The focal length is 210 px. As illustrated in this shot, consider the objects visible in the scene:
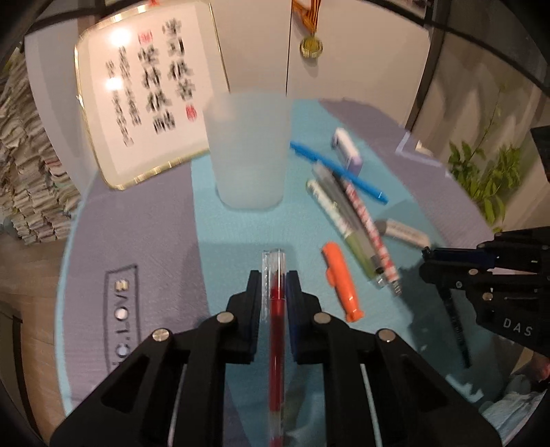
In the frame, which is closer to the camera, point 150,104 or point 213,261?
point 213,261

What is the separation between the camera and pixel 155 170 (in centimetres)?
22.7

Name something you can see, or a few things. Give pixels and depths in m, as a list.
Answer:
- red pen [275,330]: 0.110 m
- frosted cup [248,150]: 0.143 m
- medal [311,46]: 0.411 m
- framed calligraphy board [144,93]: 0.179 m

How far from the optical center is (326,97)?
56.9 centimetres

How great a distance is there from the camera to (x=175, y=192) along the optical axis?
21.2 cm

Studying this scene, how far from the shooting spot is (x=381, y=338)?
6.3 centimetres

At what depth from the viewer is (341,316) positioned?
142mm

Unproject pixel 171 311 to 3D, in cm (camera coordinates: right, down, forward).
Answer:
(-8.1, 6.7, 13.8)

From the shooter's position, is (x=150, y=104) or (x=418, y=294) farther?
(x=150, y=104)

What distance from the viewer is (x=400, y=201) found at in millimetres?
220

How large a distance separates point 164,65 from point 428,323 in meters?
0.390

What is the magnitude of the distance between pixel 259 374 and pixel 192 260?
0.345 feet

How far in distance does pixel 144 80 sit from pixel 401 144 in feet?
1.320

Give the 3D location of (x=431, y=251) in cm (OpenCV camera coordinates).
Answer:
(12.5, 2.2, 13.4)

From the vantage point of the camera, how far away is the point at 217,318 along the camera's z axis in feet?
0.249

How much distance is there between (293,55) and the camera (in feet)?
1.445

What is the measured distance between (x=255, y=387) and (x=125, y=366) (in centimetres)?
9.6

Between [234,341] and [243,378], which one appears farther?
[243,378]
